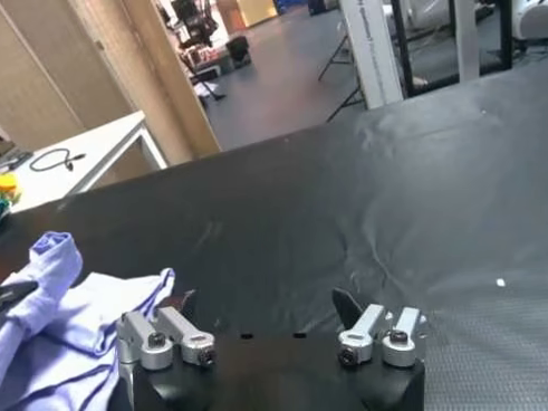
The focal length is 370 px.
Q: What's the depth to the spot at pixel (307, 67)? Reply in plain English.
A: The spot at pixel (307, 67) is at a depth of 398 cm.
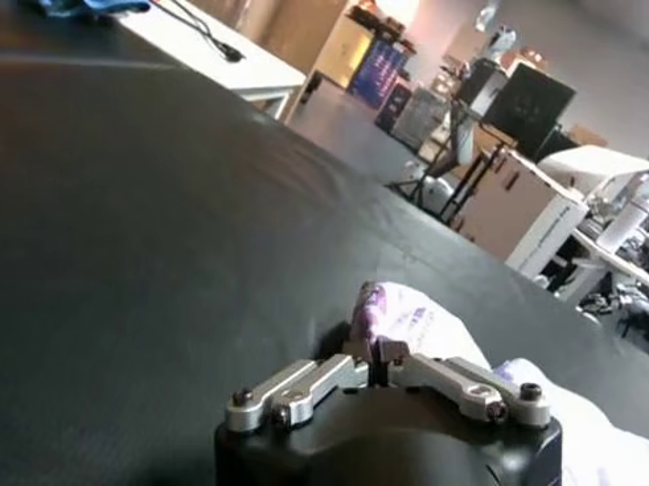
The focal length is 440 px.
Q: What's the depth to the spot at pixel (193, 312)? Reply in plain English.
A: The spot at pixel (193, 312) is at a depth of 22 cm.
